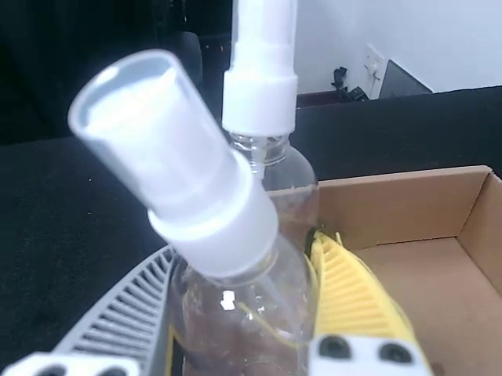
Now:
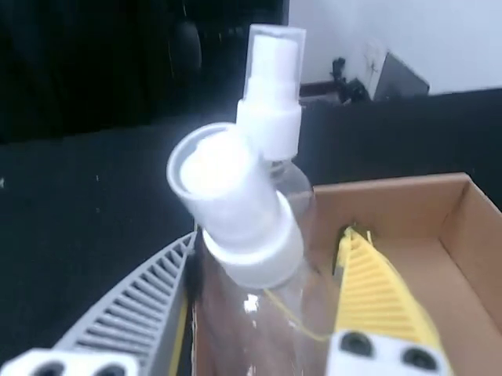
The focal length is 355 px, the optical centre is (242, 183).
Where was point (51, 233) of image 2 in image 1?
[37, 236]
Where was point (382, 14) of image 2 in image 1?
[383, 22]
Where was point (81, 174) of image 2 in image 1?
[72, 175]
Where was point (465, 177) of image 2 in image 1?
[486, 170]
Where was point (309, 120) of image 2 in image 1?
[312, 119]
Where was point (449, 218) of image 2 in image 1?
[468, 215]
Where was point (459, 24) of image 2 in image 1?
[461, 30]
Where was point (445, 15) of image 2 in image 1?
[447, 21]
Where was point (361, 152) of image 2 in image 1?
[368, 150]
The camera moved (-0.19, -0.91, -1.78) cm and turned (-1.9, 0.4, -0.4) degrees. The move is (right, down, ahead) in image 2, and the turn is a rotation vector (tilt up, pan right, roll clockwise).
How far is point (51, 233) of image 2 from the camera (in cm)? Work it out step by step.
In image 1: (37, 236)
Lens distortion: small
Without the rotation = (37, 236) rotated by (1.9, -0.4, 0.4) degrees = (34, 223)
Disparity in x = 34 - 51 = -17 px
Pixels from centre = 34 - 242 = -208 px
Depth = (focal length · move right - pixels from centre · move ahead) / disparity = (355 · (-0.19) - (-208) · (-1.78)) / (-17) = (-67.45 - 370.24) / (-17) = -437.69 / (-17) = 25.7 cm
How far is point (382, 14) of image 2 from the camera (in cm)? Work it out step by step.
In image 1: (383, 22)
Lens distortion: small
Without the rotation = (383, 22) rotated by (1.9, -0.4, 0.4) degrees = (384, 9)
Disparity in y = 9 - 14 = -5 px, too small to triangulate
Depth by eye ≈ 132.6 cm
